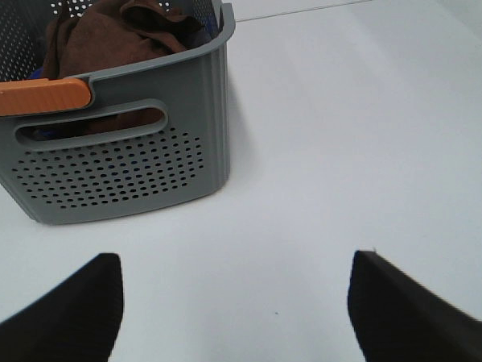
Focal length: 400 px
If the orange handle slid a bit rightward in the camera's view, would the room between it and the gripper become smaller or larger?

smaller

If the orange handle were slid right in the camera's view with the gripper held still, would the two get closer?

yes

